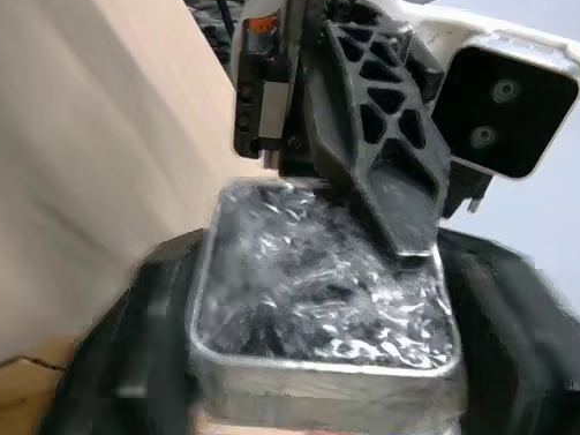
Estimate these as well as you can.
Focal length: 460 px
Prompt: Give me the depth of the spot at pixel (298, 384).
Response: Estimated at 2.8 inches.

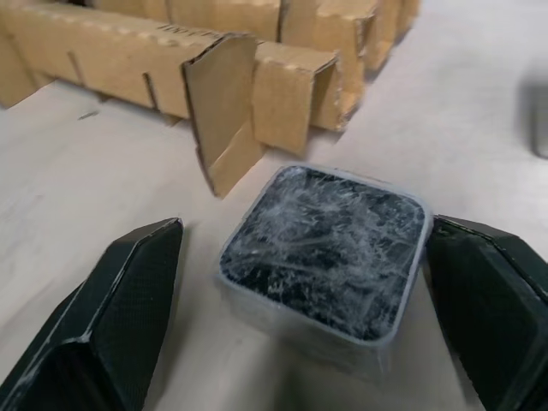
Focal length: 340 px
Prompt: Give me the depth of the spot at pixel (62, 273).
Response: Estimated at 4.1 inches.

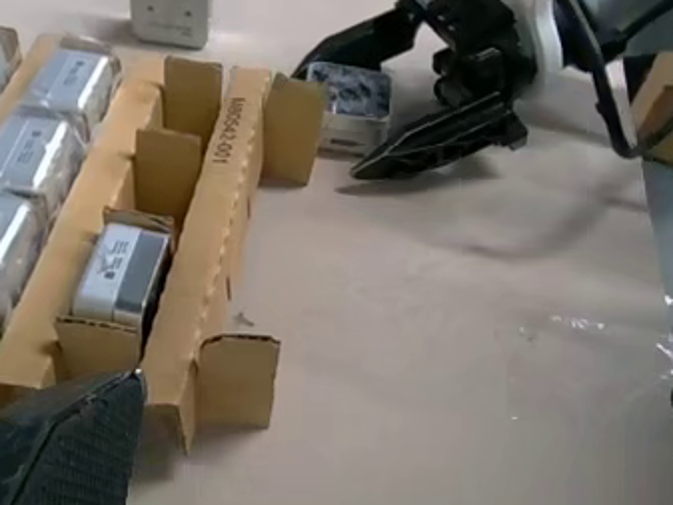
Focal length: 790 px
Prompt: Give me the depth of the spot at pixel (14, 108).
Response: Estimated at 11.9 inches.

